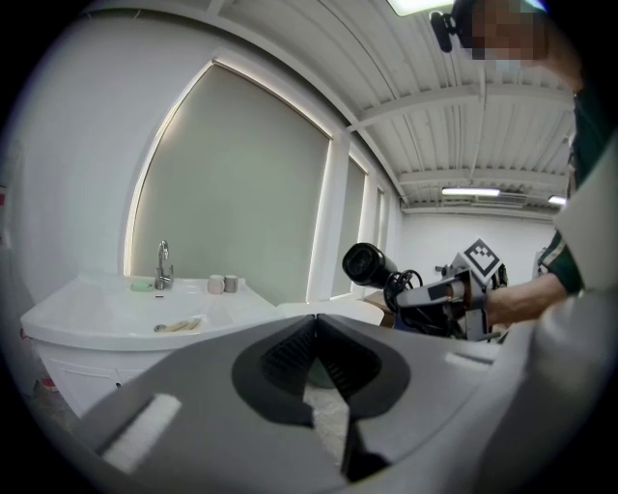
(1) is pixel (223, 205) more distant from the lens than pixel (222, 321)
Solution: yep
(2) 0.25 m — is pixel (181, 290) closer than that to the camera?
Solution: nope
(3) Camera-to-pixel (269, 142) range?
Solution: 1.087 m
